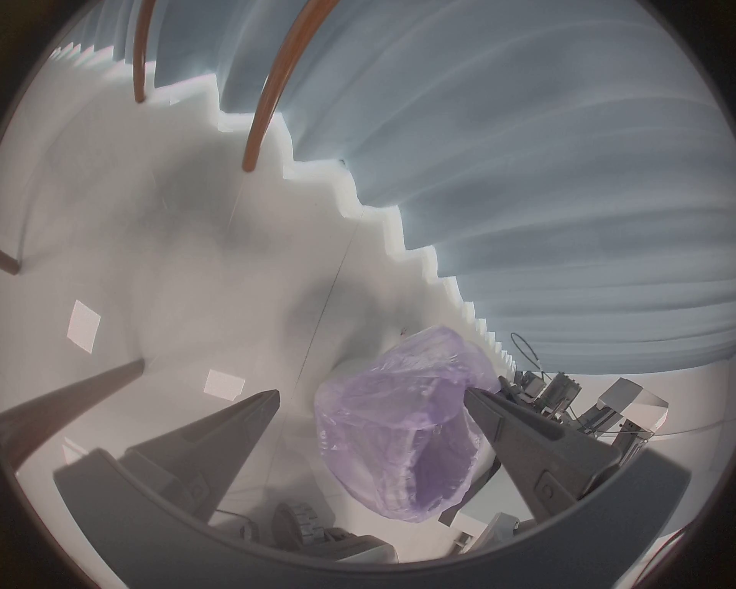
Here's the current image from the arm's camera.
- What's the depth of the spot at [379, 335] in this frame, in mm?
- about 530 millimetres
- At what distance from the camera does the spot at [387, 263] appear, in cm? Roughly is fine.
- about 57 centimetres
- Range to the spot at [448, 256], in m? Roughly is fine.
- about 0.65 metres
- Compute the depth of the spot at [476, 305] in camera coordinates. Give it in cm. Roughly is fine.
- about 85 centimetres
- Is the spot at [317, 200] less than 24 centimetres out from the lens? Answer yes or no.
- no
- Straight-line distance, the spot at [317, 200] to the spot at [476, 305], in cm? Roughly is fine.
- about 80 centimetres
